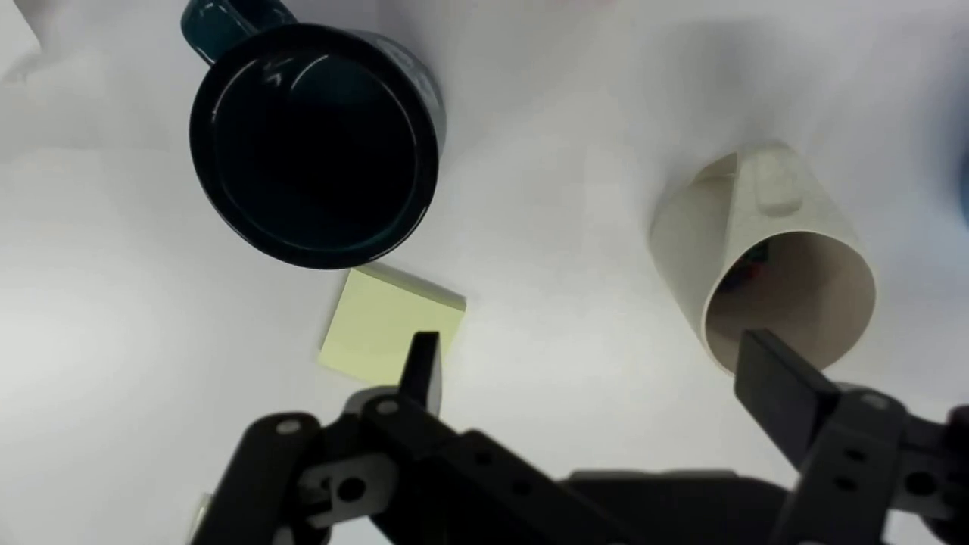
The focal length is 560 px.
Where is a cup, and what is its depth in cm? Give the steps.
Location: (761, 266)
Edge pixels: (704, 169), (826, 366)
Span in the image = sqrt((826 - 704)^2 + (366 - 169)^2) = 232 px
Real span ≈ 12.5 cm
Distance from the camera = focal length * real span / span in the image = 560 * 12.5 / 232 = 30.2 cm
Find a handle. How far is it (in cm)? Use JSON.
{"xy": [220, 21], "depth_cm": 22.1}
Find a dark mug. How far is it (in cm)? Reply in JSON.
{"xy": [318, 119], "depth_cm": 29.9}
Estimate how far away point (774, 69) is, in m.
0.294
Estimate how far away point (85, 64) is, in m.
0.304
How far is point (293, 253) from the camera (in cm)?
24.4
